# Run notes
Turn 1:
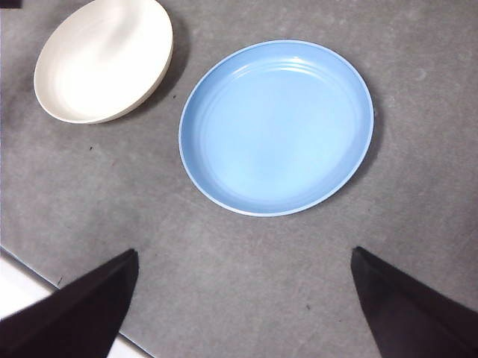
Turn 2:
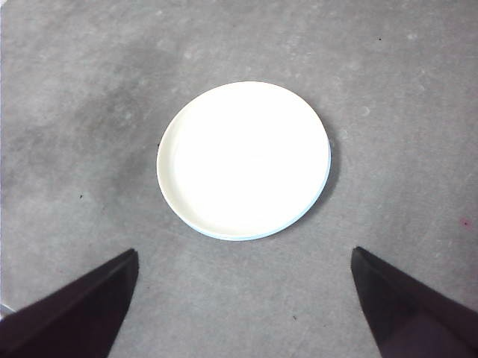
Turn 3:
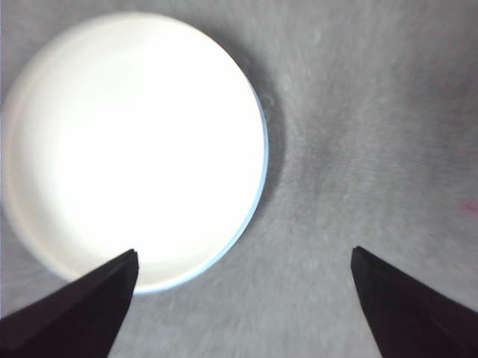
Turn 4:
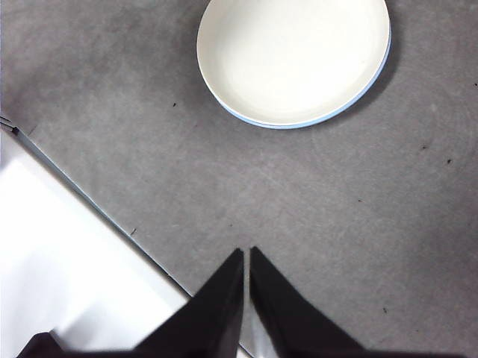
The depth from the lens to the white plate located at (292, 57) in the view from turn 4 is 37 cm.
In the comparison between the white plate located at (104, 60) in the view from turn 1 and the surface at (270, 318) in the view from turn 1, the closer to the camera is the surface at (270, 318) in the view from turn 1.
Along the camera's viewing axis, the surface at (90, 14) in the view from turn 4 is 49 cm out.
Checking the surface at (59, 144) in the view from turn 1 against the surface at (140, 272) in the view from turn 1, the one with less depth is the surface at (140, 272) in the view from turn 1.
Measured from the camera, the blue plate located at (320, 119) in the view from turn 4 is 34 cm away.
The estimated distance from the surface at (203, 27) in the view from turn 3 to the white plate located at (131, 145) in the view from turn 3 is 12 cm.
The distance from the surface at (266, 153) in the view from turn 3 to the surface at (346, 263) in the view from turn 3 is 10 cm.
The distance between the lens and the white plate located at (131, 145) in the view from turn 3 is 27 cm.
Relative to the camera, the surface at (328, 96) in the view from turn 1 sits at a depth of 36 cm.
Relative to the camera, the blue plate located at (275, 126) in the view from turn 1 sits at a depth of 36 cm.
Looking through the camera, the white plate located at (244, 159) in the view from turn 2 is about 42 cm away.
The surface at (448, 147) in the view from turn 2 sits 37 cm from the camera.
